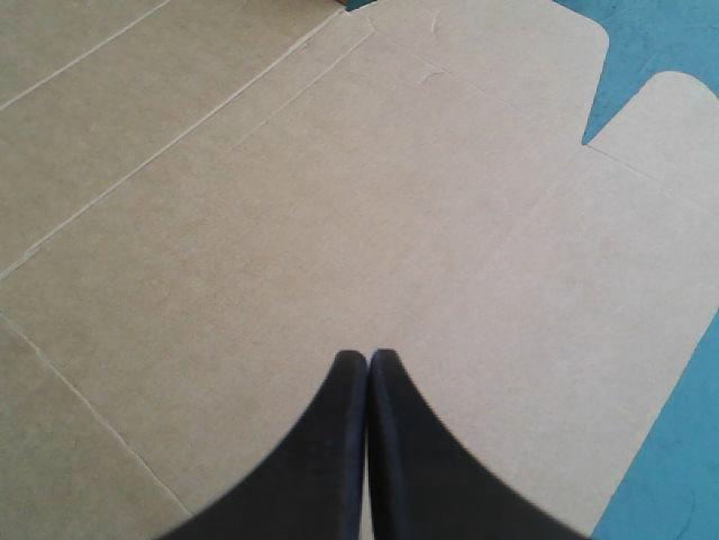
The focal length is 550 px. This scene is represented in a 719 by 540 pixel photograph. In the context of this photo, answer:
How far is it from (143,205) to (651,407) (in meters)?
0.265

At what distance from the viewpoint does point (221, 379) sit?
250 millimetres

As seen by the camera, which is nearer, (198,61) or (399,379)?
(399,379)

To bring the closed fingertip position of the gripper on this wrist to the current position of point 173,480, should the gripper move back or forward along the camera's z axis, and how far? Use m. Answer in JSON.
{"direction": "forward", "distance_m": 0.107}

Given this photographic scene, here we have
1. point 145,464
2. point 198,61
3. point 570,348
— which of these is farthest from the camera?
point 198,61

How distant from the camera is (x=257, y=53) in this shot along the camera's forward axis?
35.1cm

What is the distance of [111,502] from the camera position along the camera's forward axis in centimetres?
22.5

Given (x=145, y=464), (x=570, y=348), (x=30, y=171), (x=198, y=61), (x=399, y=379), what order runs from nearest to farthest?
(x=399, y=379) < (x=145, y=464) < (x=570, y=348) < (x=30, y=171) < (x=198, y=61)

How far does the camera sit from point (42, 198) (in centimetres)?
29.3

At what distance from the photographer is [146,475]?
230 millimetres

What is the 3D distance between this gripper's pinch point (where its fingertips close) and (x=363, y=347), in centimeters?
13.9

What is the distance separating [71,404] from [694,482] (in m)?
0.268

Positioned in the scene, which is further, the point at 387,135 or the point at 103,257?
the point at 387,135

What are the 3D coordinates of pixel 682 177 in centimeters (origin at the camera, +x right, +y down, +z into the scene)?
(18.2, -3.8, 31.5)

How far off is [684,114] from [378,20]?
0.653 feet

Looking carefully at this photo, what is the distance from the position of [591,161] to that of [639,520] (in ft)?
0.606

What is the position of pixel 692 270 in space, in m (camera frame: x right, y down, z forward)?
(0.171, 0.014, 0.286)

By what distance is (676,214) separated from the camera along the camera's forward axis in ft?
0.994

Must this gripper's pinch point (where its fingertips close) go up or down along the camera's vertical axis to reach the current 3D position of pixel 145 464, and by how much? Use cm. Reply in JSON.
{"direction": "down", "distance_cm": 5.9}

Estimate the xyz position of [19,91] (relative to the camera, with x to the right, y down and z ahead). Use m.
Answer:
(-0.198, -0.089, 0.327)

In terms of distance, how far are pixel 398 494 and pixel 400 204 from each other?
0.782 ft

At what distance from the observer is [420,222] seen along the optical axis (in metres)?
0.295

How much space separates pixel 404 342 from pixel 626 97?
214mm

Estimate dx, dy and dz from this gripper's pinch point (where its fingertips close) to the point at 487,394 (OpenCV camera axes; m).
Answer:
(0.057, 0.036, 0.129)

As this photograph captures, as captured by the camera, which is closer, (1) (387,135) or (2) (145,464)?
(2) (145,464)

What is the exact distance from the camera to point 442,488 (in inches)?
2.76

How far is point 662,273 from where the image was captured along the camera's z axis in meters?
0.284
